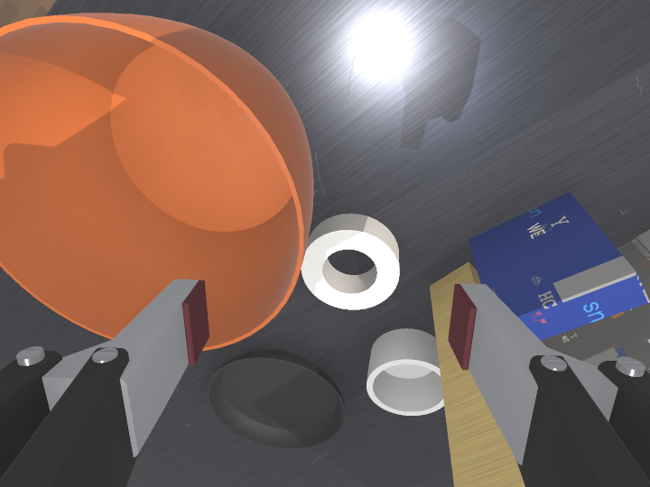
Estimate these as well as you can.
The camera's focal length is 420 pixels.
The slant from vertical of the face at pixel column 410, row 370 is 90 degrees.
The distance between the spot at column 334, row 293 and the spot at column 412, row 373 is 4 in.
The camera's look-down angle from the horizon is 57 degrees.
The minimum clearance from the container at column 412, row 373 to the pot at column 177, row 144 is 4 in.
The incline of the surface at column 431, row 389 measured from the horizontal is 86 degrees.
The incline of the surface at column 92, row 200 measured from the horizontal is 78 degrees.
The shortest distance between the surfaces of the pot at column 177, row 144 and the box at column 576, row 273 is 3 in.
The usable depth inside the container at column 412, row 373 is 1 in.
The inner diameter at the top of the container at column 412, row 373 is 2 in.
